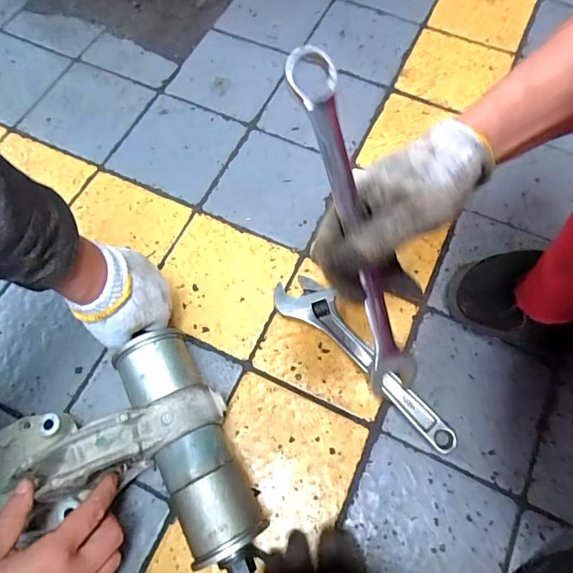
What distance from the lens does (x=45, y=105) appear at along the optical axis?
63.2 cm

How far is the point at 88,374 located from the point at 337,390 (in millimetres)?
277

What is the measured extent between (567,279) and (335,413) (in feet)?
0.837

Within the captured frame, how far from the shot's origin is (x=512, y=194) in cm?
58.6

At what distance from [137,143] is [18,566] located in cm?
49.1

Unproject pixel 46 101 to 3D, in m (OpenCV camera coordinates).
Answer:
(-0.348, -0.268, 0.635)

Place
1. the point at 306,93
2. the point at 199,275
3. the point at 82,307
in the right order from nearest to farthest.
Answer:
1. the point at 306,93
2. the point at 82,307
3. the point at 199,275

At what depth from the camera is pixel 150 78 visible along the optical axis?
660mm

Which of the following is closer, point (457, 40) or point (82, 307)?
point (82, 307)

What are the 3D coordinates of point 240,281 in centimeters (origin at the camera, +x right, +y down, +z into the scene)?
(-5.6, -0.6, 53.2)

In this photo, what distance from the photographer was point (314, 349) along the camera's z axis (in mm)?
501

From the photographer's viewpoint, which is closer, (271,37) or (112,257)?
(112,257)

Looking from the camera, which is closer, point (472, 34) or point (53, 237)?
point (53, 237)

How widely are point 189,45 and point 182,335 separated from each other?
0.499m

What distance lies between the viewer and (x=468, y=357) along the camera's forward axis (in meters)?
0.498

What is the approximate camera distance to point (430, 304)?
530 millimetres

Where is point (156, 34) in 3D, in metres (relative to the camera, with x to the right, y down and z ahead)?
(-0.207, -0.400, 0.695)

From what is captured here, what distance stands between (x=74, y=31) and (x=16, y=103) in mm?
162

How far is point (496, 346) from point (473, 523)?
0.613 ft

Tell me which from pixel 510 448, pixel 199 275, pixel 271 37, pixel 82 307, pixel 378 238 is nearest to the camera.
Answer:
pixel 378 238

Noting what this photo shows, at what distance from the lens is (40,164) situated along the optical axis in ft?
1.941

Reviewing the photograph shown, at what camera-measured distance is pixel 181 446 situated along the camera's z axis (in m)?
0.389

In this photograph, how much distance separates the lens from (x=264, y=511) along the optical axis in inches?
17.30
